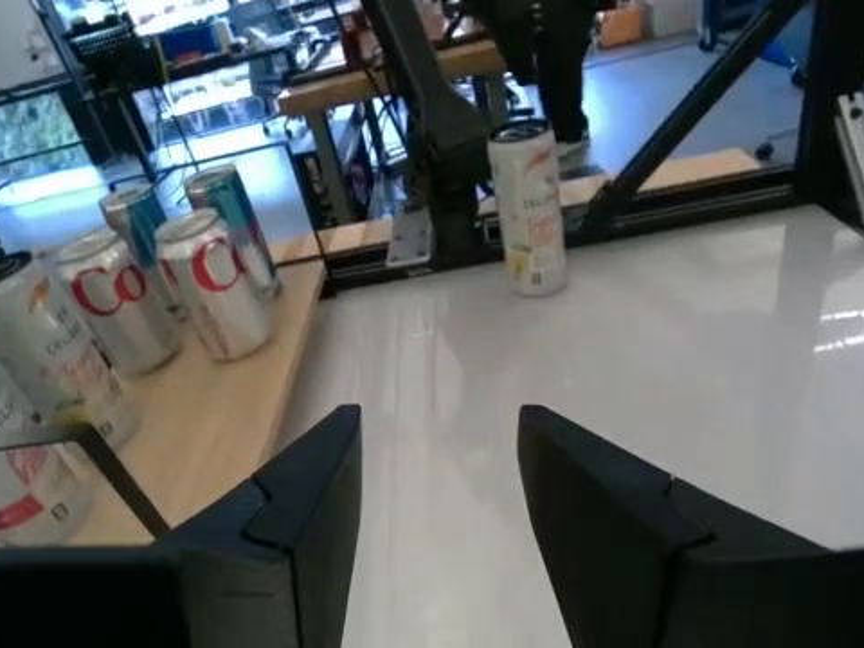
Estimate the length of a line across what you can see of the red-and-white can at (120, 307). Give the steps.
Actual size: about 12.7 cm
Edge pixels: (81, 238), (155, 366)
Size in pixels = sqrt((155 - 81)^2 + (366 - 238)^2) = 148 px
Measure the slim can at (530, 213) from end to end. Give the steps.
Actual size: about 15.7 cm
Edge pixels: (517, 120), (542, 293)
Size in pixels = sqrt((542 - 517)^2 + (293 - 120)^2) = 175 px
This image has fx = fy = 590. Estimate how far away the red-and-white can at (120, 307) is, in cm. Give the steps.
Distance from the camera = focal length * actual size / size in pixels = 590 * 12.7 / 148 = 50.6 cm
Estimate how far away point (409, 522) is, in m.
0.39
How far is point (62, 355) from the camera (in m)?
0.40
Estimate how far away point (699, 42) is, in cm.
356.5
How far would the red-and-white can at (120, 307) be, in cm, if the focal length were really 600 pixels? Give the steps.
Distance from the camera = focal length * actual size / size in pixels = 600 * 12.7 / 148 = 51.5 cm
